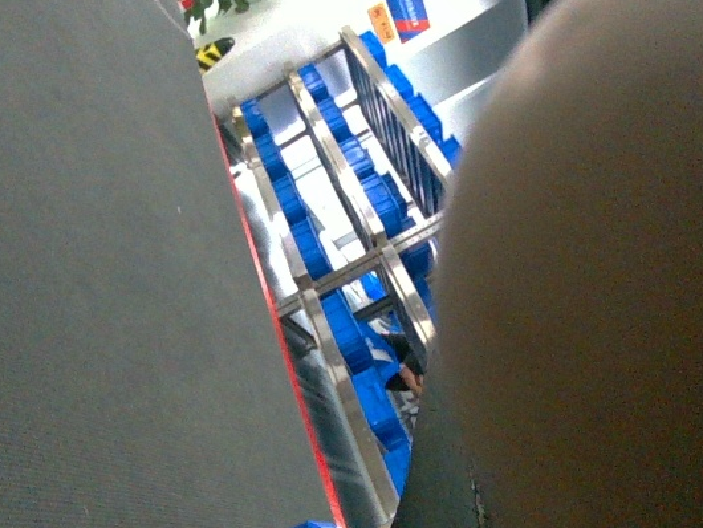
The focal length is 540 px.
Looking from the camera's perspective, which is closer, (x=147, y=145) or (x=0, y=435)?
(x=0, y=435)

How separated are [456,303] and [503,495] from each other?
0.077 feet

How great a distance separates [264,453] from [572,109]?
48.4 cm

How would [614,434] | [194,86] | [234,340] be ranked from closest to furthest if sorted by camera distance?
[614,434] < [234,340] < [194,86]

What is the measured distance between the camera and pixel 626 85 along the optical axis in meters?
0.054

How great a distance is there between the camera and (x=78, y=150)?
1.453 ft

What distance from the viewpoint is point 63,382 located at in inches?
12.29

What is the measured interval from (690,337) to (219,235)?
67.7 centimetres

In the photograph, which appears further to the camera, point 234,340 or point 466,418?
point 234,340

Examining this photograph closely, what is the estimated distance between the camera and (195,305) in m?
0.530

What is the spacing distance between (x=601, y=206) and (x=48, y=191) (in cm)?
40.6

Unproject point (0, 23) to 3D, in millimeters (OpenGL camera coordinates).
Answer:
(-271, 186, -408)

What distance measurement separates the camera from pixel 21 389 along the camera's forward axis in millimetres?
283

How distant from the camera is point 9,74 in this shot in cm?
39.2

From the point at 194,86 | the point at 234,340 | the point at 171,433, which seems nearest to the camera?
the point at 171,433

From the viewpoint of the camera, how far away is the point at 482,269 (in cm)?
6.3

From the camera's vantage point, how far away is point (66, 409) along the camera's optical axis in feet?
1.003

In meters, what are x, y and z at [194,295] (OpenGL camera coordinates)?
(-0.159, -0.031, -0.541)

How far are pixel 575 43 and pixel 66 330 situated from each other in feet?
1.140

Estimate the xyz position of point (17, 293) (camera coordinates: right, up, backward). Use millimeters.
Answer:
(-194, -17, -308)

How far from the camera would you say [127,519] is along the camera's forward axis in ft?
1.013

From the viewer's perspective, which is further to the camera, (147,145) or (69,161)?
(147,145)

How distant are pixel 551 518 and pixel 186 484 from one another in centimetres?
36.0
